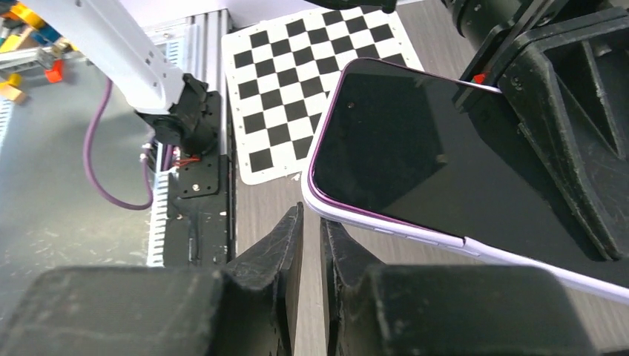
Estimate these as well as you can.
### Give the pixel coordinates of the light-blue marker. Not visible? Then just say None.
None

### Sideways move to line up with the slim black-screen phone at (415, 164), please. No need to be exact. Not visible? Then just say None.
Right: 43 mm.

